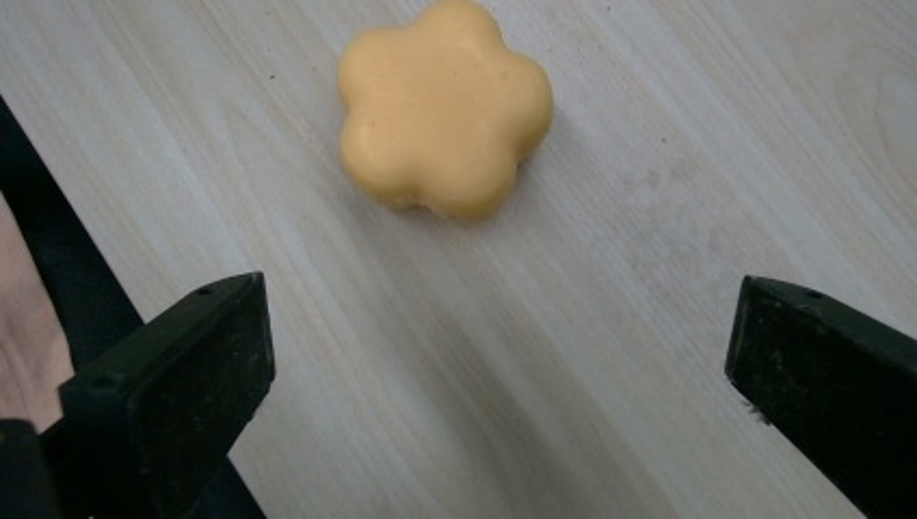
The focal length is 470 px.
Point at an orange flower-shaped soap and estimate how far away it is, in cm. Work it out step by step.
Pixel: (448, 104)
Opposite edges: (344, 110), (552, 110)
Size in pixels = 552 - 344 = 208 px
Actual size: about 6.0 cm
Depth = focal length * actual size / size in pixels = 470 * 6.0 / 208 = 13.6 cm
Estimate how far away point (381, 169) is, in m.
0.131
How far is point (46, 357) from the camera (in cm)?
16.4
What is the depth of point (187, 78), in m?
0.172
